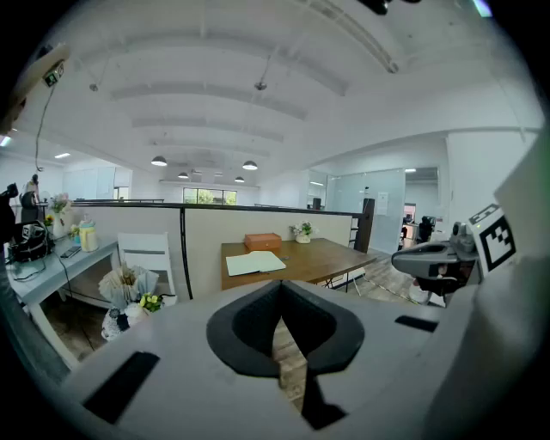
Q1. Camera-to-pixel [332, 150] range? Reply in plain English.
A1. It's 2.5 m away.

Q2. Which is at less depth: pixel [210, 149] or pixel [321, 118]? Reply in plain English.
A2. Pixel [321, 118] sits closer.

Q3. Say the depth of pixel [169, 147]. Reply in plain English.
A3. The depth is 3.8 m.

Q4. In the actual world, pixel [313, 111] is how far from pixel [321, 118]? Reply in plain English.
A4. Straight line: 0.5 m.

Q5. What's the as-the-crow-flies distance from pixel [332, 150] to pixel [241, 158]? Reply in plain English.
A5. About 4.2 m apart.

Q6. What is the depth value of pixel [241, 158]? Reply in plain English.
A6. It's about 5.3 m away.

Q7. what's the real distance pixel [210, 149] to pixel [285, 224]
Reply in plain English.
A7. They're about 5.0 m apart.

